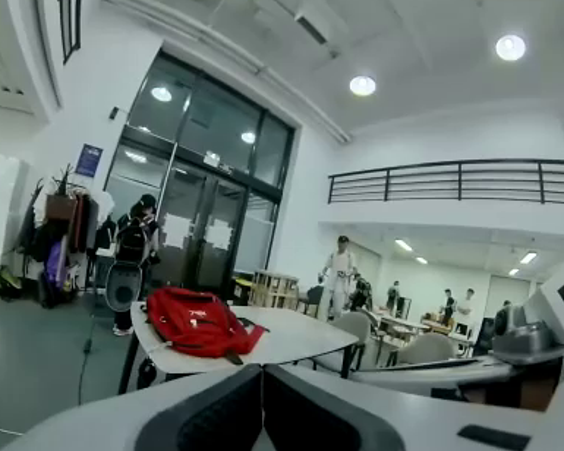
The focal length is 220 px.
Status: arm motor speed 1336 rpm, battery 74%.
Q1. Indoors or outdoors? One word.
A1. Indoors

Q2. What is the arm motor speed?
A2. The arm motor speed is 1336 rpm.

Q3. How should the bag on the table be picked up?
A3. By its strap or top handle.

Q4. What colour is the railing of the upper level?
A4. Black.

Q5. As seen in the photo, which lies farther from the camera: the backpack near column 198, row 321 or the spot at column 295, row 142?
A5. The spot at column 295, row 142.

